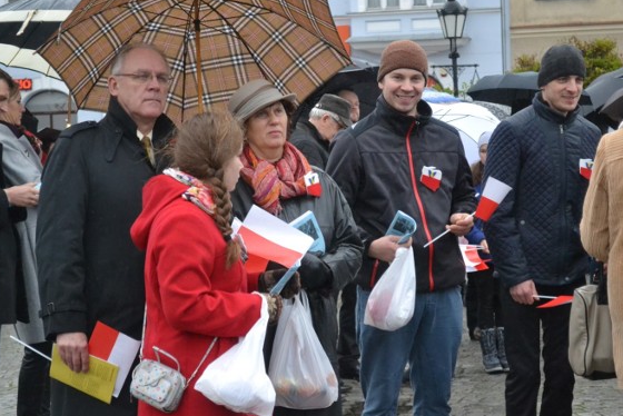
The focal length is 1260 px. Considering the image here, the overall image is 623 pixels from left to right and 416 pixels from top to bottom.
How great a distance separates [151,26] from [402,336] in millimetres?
1817

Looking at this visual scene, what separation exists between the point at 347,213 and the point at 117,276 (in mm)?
1086

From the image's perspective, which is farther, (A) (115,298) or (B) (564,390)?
(B) (564,390)

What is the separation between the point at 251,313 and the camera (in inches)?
165

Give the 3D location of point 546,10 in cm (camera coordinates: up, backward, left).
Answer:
(563, -3587, -670)

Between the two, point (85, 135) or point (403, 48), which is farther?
point (403, 48)

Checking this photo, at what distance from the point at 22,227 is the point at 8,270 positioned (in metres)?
0.38

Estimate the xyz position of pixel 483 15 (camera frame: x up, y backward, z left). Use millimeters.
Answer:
(5399, -35222, -4808)

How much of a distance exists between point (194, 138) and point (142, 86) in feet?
1.85

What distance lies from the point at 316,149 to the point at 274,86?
10.8 feet

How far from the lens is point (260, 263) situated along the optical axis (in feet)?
15.0

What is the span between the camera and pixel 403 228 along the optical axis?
18.3 feet

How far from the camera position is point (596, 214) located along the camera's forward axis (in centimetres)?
475

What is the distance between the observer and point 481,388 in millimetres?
9108

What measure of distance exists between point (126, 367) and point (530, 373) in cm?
238

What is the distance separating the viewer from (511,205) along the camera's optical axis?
6.18m

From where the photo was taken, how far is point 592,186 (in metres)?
4.76

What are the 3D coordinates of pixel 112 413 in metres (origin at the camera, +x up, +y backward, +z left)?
(-0.75, -4.61, 0.73)

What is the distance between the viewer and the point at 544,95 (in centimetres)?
624

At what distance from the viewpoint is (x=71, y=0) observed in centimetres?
761

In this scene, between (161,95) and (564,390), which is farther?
(564,390)
